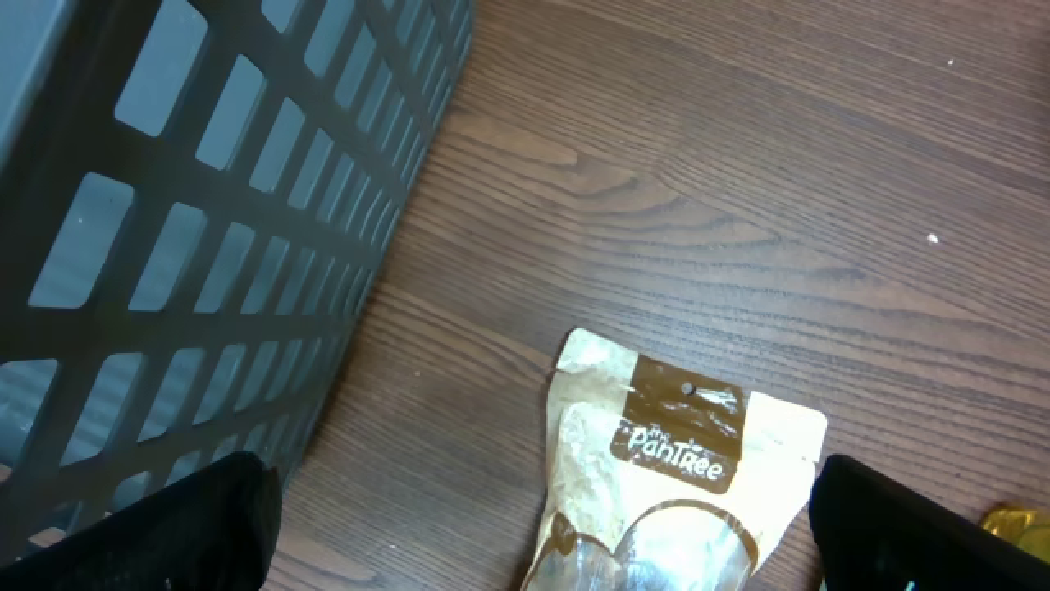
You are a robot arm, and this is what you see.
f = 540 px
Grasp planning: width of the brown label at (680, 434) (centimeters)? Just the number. 6.9
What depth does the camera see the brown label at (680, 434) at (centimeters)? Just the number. 30.2
